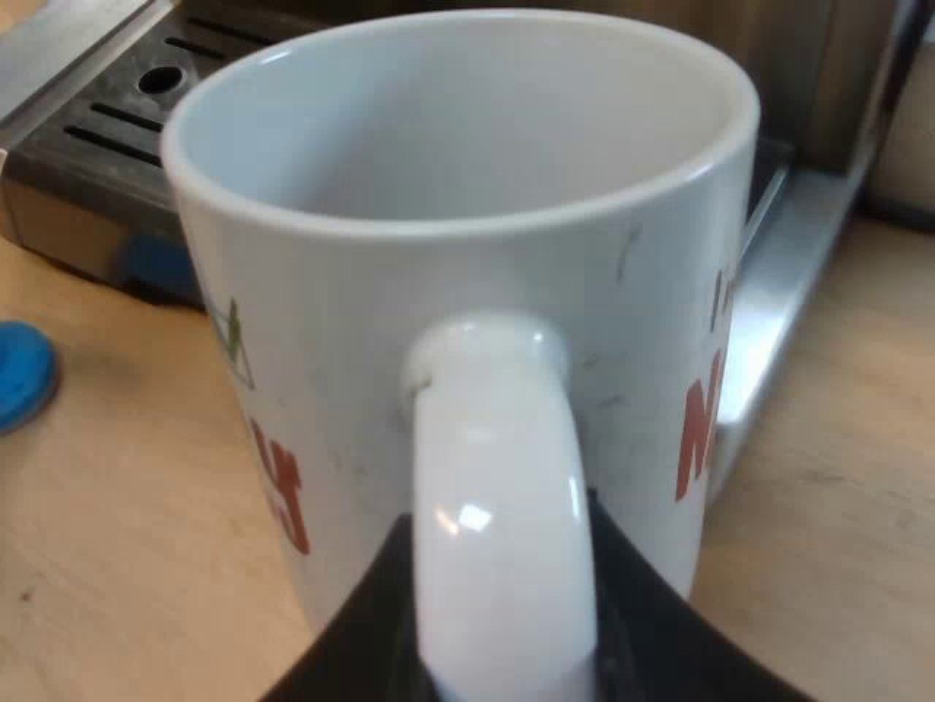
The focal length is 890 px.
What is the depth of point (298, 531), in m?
0.14
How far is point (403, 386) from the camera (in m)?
0.11
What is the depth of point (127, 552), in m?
0.31
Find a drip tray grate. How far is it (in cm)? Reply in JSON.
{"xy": [132, 110], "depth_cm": 36.7}
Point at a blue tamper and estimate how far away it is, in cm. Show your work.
Pixel: (18, 373)
Opposite edges: (29, 325), (29, 420)
Size in pixels = 420 − 325 = 95 px
Actual size ≈ 3.9 cm
Depth = focal length × actual size / size in pixels = 890 × 3.9 / 95 = 36.5 cm
